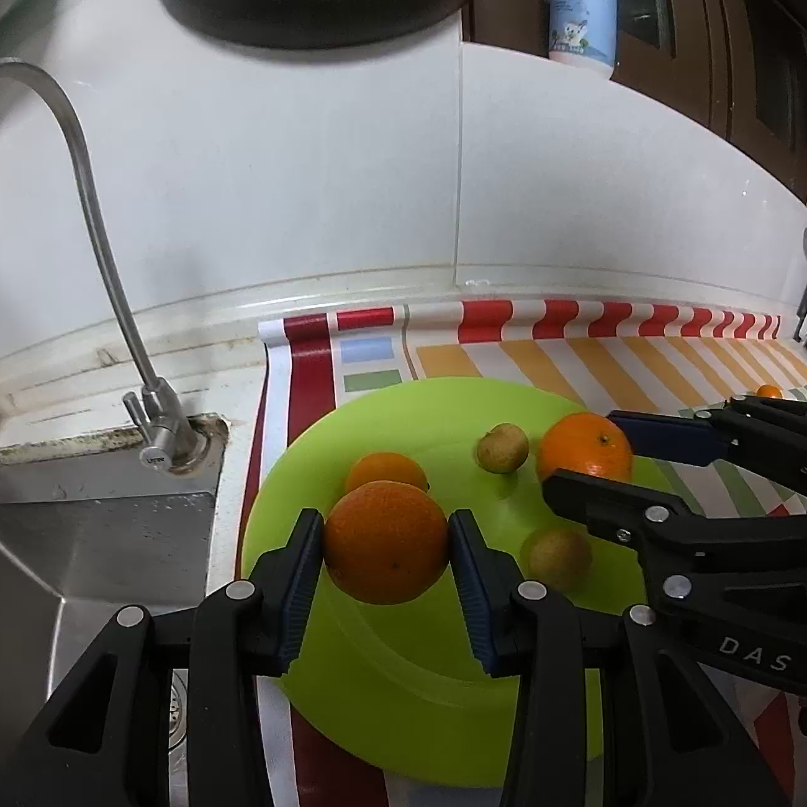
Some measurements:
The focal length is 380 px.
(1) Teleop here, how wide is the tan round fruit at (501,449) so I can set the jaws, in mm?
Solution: About 29 mm, judging by the image.
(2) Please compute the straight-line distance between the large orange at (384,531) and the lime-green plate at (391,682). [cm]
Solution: Best guess: 6.8 cm.
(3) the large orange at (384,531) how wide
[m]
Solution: 0.036 m wide.
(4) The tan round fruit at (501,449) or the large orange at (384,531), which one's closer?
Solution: Should be the large orange.
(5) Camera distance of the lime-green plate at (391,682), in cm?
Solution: It's roughly 11.8 cm from the lens.
